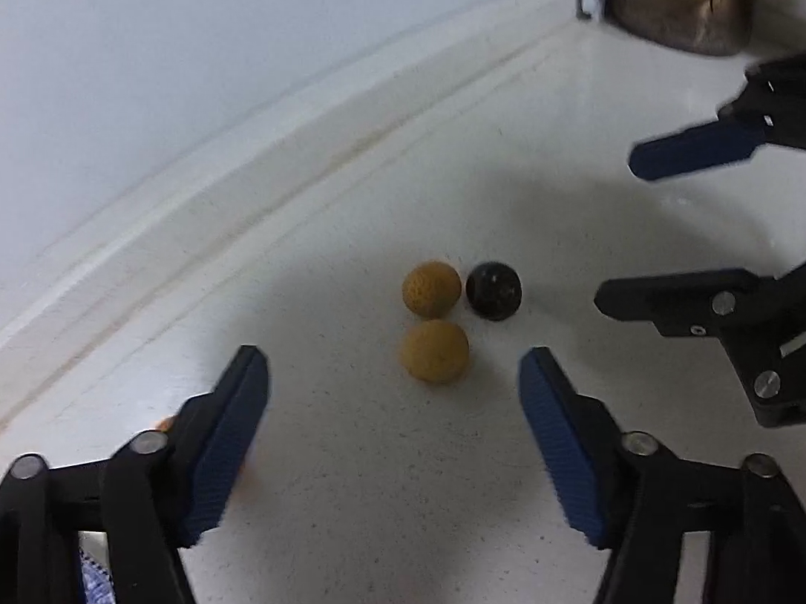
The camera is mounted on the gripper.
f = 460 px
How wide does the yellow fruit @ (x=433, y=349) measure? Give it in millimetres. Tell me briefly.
29mm wide.
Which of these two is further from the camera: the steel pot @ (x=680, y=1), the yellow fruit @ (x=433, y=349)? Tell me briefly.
The steel pot is the farther one.
